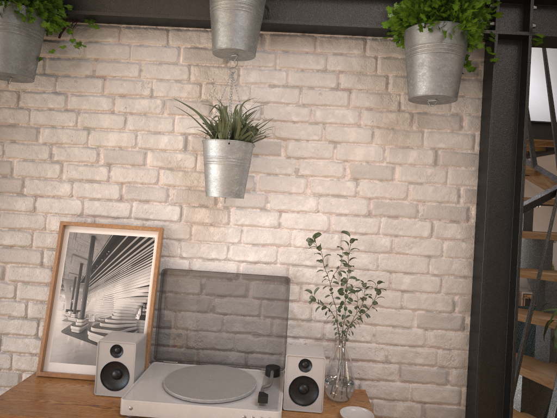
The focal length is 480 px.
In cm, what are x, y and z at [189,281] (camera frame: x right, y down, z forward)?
(-36, 37, 192)

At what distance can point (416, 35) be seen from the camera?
5.52ft

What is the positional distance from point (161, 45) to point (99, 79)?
290 millimetres

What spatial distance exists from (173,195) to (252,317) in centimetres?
58

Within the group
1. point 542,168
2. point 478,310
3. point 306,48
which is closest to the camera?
point 478,310

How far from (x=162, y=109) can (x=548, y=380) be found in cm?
222

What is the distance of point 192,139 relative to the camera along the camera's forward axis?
1.95 meters

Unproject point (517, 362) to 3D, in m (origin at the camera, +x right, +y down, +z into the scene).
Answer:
(1.02, 0.74, 2.06)

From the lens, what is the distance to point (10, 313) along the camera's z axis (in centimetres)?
196

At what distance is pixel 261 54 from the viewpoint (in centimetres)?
194

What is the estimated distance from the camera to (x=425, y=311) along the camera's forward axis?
1896mm

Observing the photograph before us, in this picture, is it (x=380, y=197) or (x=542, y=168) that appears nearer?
(x=380, y=197)

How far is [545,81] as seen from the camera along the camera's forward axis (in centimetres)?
431

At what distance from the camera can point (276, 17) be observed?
1.90 metres

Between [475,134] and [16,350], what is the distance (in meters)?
2.04

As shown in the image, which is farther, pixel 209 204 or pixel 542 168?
pixel 542 168

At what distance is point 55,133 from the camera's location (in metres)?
1.97

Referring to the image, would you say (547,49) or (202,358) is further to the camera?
(547,49)

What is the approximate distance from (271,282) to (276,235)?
19 cm

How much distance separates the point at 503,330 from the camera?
6.04ft

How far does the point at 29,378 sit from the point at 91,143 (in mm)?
913

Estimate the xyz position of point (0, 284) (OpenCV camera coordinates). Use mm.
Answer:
(-1131, 390, 1963)

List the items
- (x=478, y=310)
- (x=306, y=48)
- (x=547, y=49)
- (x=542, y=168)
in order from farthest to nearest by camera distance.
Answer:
(x=547, y=49) → (x=542, y=168) → (x=306, y=48) → (x=478, y=310)
